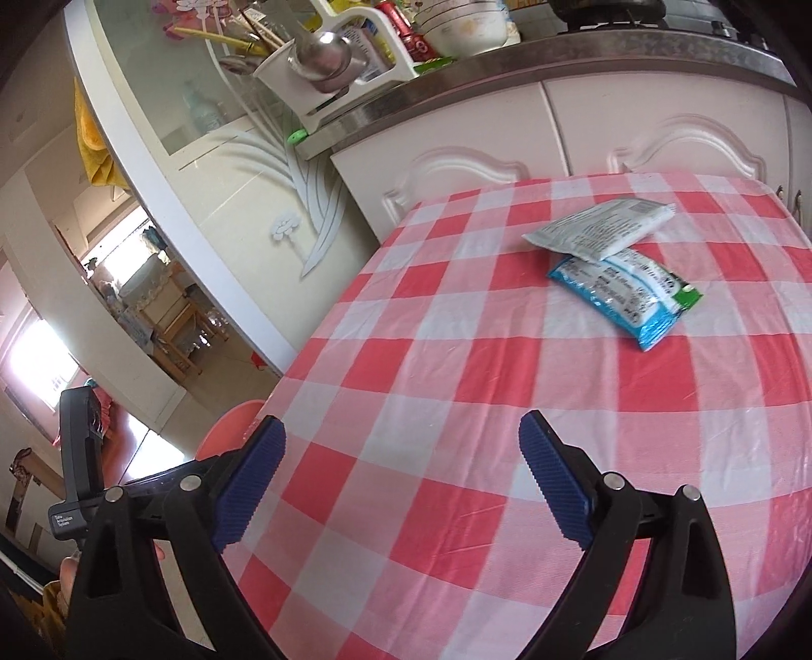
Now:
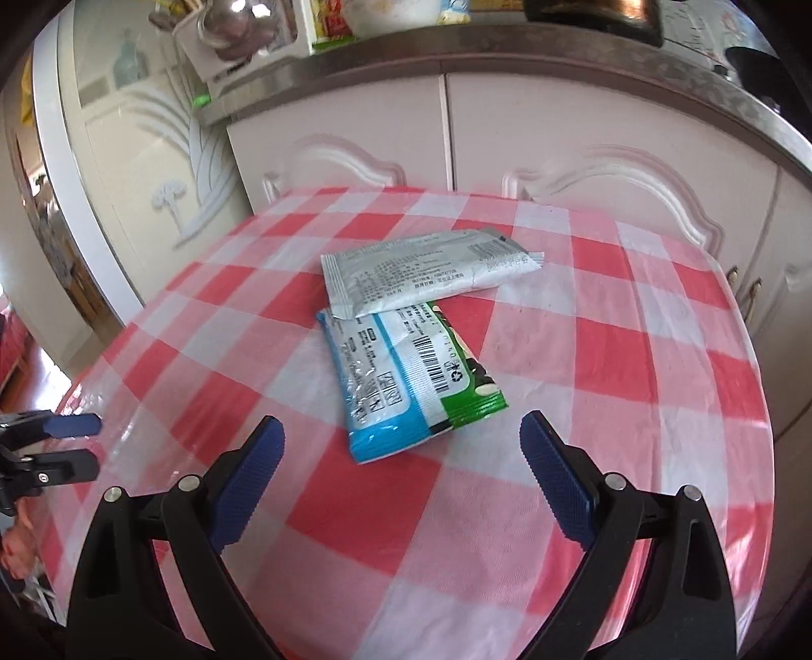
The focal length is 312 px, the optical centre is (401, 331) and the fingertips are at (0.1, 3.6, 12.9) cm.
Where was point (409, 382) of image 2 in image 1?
[653, 290]
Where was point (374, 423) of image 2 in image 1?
[646, 320]
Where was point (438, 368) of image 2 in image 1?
[660, 281]
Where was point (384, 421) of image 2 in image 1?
[650, 317]
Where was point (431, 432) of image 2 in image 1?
[676, 317]
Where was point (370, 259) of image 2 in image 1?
[572, 228]
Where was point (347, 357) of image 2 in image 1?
[603, 289]
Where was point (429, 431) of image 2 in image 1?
[675, 317]
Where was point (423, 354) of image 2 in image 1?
[650, 274]
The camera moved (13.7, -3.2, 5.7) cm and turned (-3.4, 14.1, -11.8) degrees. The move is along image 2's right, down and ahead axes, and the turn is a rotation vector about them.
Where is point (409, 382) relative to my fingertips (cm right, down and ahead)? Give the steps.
Same point in image 1: (653, 290)
Lens distortion: too large to triangulate
Depth ~ 15.4 cm
Right of the camera = (x - centre x) * depth / focal length = (409 - 401) * 15.4 / 312 = 0.4 cm
Down from the camera = (y - centre y) * depth / focal length = (382 - 331) * 15.4 / 312 = 2.5 cm
From the fingertips = (right, down, depth) - fingertips = (0.4, 2.5, 15.4) - (0.1, 3.6, 12.9) = (0.3, -1.1, 2.5) cm
Between the fingers? no
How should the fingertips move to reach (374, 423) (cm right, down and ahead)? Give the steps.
Same point in image 1: (646, 320)
Lens distortion: too large to triangulate
Depth ~ 14.3 cm
Right of the camera ~ -1.3 cm
Down from the camera ~ 4.4 cm
From the fingertips = (right, down, depth) - fingertips = (-1.3, 4.4, 14.3) - (0.1, 3.6, 12.9) = (-1.4, 0.8, 1.4) cm
Between the fingers? maybe
